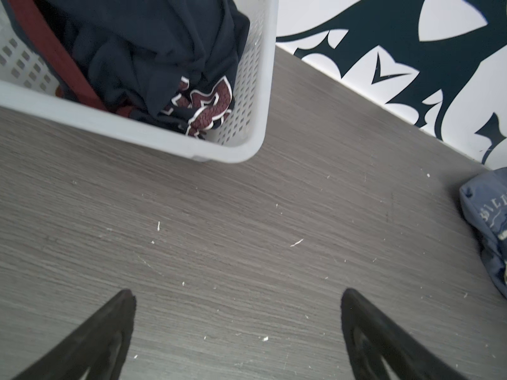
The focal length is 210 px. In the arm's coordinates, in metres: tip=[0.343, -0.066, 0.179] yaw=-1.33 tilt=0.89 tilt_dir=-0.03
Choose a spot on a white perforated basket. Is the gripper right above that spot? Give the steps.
White perforated basket: at (9, 73)
Where the gripper would land: (185, 287)
Gap right in the image ~ -0.184 m
Gap up in the image ~ 0.179 m
Image right, in the arm's axes = (cos(yaw), sin(yaw)) = (cos(-1.33), sin(-1.33)) = (0.238, -0.971)
Image up, in the arm's axes = (-sin(yaw), cos(yaw)) = (0.971, 0.238)
Move = gap right * image right + gap up * image up = -0.184 * (0.238, -0.971) + 0.179 * (0.971, 0.238) = (0.130, 0.221) m
Target = tip + move = (0.343, -0.066) + (0.130, 0.221) = (0.473, 0.155) m
Distance to move = sqrt(0.130**2 + 0.221**2) = 0.256 m
Lined up (within 0.02 m)? 0.256 >= 0.02, so no
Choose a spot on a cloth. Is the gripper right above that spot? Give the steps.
Cloth: at (157, 53)
Where the gripper would land: (185, 287)
Gap right in the image ~ -0.054 m
Gap up in the image ~ 0.202 m
Image right, in the arm's axes = (cos(yaw), sin(yaw)) = (cos(-1.33), sin(-1.33)) = (0.238, -0.971)
Image up, in the arm's axes = (-sin(yaw), cos(yaw)) = (0.971, 0.238)
Move = gap right * image right + gap up * image up = -0.054 * (0.238, -0.971) + 0.202 * (0.971, 0.238) = (0.183, 0.101) m
Target = tip + move = (0.343, -0.066) + (0.183, 0.101) = (0.526, 0.035) m
Distance to move = sqrt(0.183**2 + 0.101**2) = 0.209 m
Lined up (within 0.02 m)? 0.209 >= 0.02, so no
